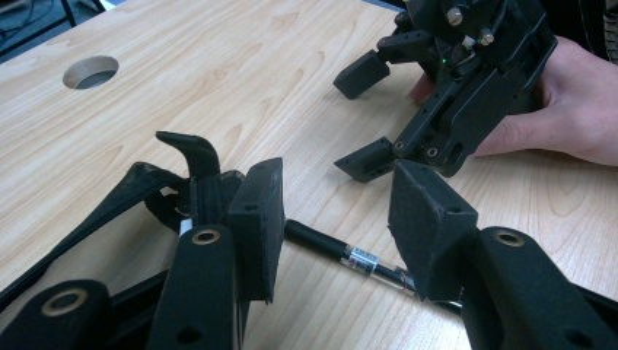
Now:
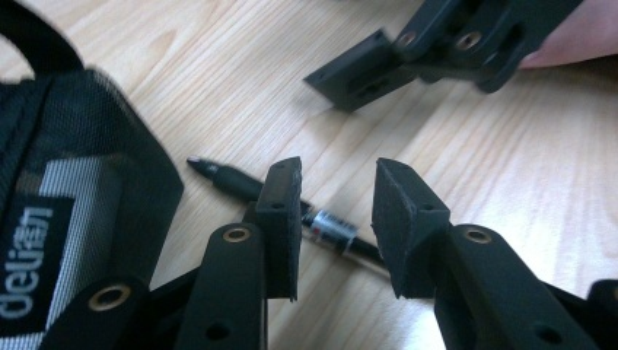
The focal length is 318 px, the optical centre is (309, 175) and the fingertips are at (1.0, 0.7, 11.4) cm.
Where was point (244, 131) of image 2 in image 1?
[297, 195]
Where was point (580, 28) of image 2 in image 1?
[502, 136]
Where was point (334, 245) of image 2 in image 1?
[364, 270]
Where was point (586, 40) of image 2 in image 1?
[505, 142]
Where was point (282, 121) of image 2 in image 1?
[321, 188]
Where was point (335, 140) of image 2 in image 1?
[359, 201]
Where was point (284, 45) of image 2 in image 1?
[318, 134]
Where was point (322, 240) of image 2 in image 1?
[356, 267]
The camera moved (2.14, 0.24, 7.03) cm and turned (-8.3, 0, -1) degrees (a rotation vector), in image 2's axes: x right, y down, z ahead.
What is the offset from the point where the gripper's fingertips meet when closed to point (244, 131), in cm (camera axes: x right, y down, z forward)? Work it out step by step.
Match in image 1: (297, 195)
Lens distortion: small
Corrected for the turn = (297, 195) rotated by (8.3, 0, 1) degrees = (297, 149)
Disparity in x = 297 − 244 = 53 px
Pixels from centre = 297 − 309 = -12 px
Depth = (focal length × move right − pixels from centre × move ahead) ÷ disparity = (318 × 2.14 − (-12) × 7.03) ÷ 53 = (680.52 − (-84.36)) ÷ 53 = 764.88 ÷ 53 = 14.4 cm
Right of the camera = (x − centre x) × depth ÷ focal length = (244 − 309) × 14.4 ÷ 318 = -2.9 cm
Down from the camera = (y − centre y) × depth ÷ focal length = (131 − 175) × 14.4 ÷ 318 = -2.0 cm
Offset = (right, down, depth) − fingertips = (-2.9, -2.0, 14.4) − (1.0, 0.7, 11.4) = (-3.9, -2.7, 3.0) cm
Between the fingers? no
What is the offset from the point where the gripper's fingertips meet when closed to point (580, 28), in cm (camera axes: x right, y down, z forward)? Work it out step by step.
Match in image 1: (502, 136)
Lens distortion: small
Corrected for the turn = (502, 136) rotated by (8.3, 0, 1) degrees = (509, 92)
Disparity in x = 509 − 580 = -71 px
Pixels from centre = 509 − 309 = 200 px
Depth = (focal length × move right − pixels from centre × move ahead) ÷ disparity = (318 × 2.14 − 200 × 7.03) ÷ (-71) = (680.52 − 1406) ÷ (-71) = -725.48 ÷ (-71) = 10.2 cm
Right of the camera = (x − centre x) × depth ÷ focal length = (580 − 309) × 10.2 ÷ 318 = 8.7 cm
Down from the camera = (y − centre y) × depth ÷ focal length = (28 − 175) × 10.2 ÷ 318 = -4.7 cm
Offset = (right, down, depth) − fingertips = (8.7, -4.7, 10.2) − (1.0, 0.7, 11.4) = (7.7, -5.4, -1.2) cm
Between the fingers? no
